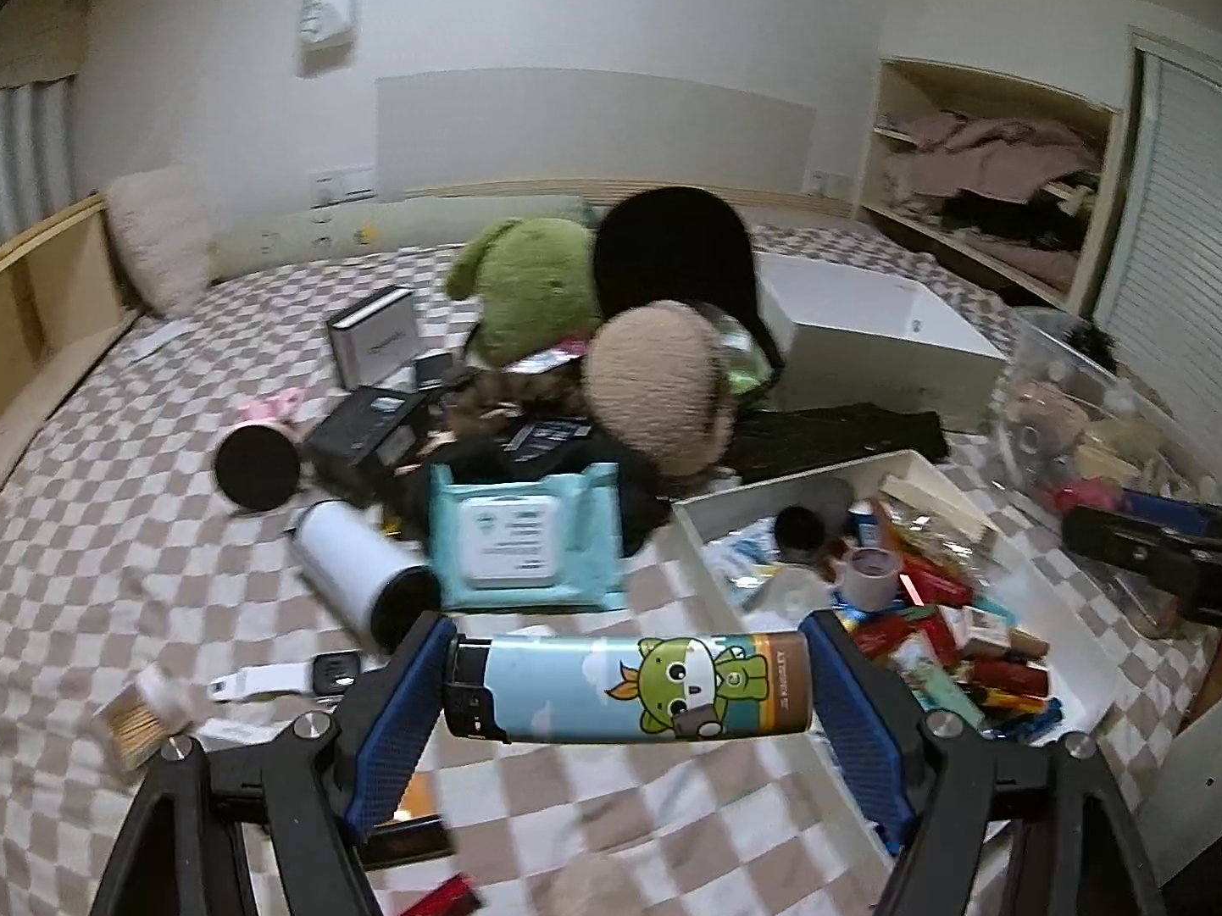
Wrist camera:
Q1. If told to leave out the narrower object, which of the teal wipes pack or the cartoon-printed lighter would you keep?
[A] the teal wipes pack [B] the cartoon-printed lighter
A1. A

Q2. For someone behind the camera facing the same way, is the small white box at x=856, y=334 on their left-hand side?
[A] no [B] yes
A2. A

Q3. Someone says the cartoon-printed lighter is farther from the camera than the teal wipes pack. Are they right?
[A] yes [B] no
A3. B

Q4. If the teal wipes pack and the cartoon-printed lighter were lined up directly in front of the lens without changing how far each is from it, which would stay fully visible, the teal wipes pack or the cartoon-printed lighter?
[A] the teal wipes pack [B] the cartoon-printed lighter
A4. B

